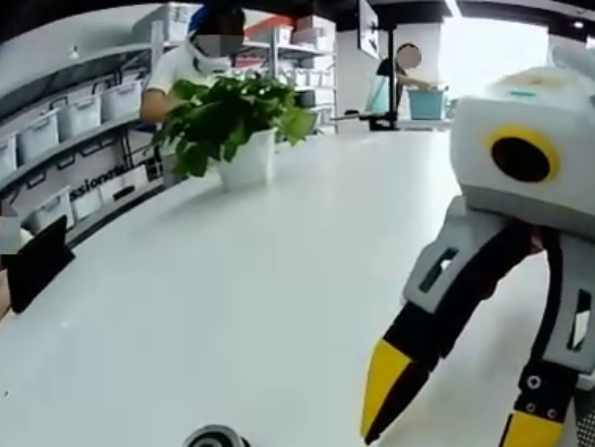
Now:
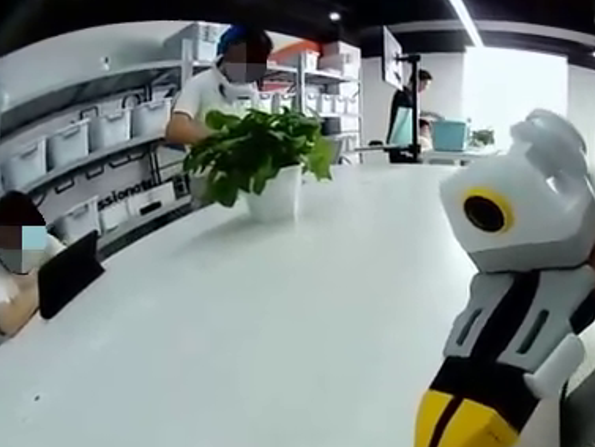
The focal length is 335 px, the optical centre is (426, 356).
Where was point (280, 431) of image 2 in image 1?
[247, 402]
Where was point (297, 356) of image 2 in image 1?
[266, 319]
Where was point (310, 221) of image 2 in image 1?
[285, 188]
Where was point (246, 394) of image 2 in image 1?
[212, 363]
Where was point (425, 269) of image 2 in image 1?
[404, 225]
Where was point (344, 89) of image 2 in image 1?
[319, 62]
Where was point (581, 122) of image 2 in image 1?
hidden
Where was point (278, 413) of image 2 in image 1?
[245, 381]
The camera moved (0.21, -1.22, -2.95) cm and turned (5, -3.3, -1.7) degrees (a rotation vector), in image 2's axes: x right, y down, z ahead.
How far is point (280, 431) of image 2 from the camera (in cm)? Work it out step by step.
Match in image 1: (247, 402)
Lens distortion: too large to triangulate
Depth ≈ 22.5 cm
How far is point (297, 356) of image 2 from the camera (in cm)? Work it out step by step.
Match in image 1: (266, 319)
Lens distortion: too large to triangulate
Depth ≈ 29.4 cm
